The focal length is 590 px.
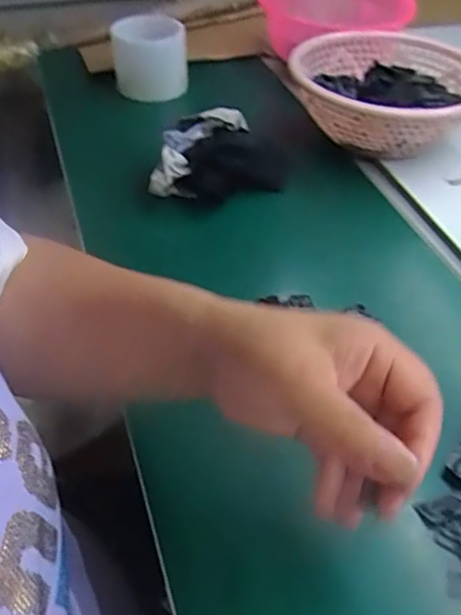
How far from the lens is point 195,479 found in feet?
1.24

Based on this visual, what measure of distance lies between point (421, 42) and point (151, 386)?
1.763 feet

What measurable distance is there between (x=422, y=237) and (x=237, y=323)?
321mm

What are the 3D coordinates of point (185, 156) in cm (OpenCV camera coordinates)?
(-4.2, -14.0, 55.4)

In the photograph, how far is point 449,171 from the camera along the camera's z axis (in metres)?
0.60

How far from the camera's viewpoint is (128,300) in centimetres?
32.9

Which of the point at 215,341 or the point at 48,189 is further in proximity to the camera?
the point at 48,189

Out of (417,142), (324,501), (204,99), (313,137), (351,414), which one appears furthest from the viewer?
(204,99)

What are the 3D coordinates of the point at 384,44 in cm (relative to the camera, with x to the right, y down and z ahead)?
(17.0, -28.8, 65.8)

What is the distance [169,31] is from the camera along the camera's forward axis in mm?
681

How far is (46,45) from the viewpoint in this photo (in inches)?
33.49

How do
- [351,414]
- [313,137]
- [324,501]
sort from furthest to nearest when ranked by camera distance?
[313,137]
[324,501]
[351,414]

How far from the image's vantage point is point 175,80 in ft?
2.34

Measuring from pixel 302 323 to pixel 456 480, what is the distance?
0.17m

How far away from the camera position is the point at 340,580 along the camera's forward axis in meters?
0.34

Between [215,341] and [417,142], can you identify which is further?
[417,142]

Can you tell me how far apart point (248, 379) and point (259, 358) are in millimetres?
11

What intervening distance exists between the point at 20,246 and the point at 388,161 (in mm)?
400

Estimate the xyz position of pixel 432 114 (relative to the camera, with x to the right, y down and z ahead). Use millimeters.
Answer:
(182, -173, 535)

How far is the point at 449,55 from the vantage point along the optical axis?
62.3 centimetres

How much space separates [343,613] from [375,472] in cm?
14.4

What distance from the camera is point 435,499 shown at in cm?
35.2

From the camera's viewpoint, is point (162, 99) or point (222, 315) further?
point (162, 99)
